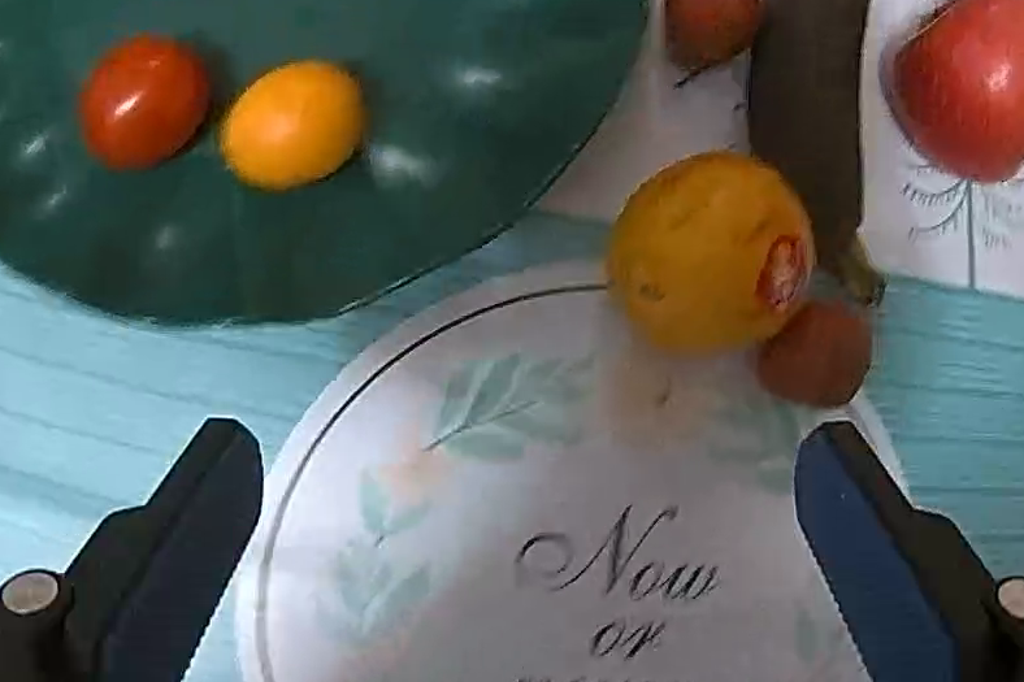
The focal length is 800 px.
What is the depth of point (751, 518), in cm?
21.4
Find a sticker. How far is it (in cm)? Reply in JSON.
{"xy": [784, 270], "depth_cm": 18.1}
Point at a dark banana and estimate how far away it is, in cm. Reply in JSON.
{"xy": [815, 43], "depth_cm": 21.9}
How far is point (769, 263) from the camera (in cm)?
17.8
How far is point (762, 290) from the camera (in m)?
0.179
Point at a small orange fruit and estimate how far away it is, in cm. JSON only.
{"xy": [291, 124], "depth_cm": 18.8}
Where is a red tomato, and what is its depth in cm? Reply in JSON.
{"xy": [143, 99], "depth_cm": 18.5}
